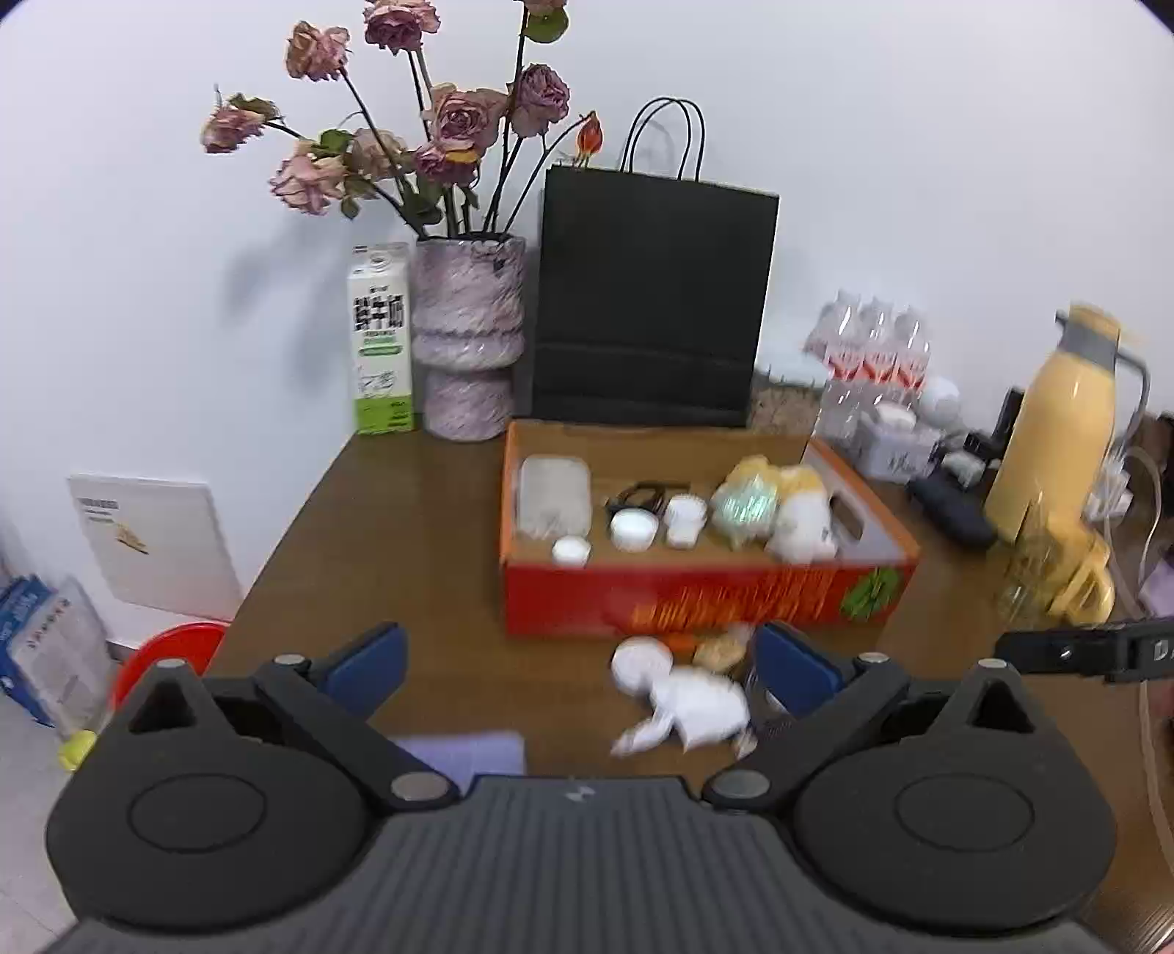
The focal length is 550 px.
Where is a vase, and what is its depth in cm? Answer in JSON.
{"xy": [467, 282], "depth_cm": 54.3}
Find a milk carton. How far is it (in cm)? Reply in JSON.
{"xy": [381, 323], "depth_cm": 58.6}
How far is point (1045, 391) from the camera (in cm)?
47.5
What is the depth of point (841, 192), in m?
0.592
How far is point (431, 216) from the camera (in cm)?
51.0
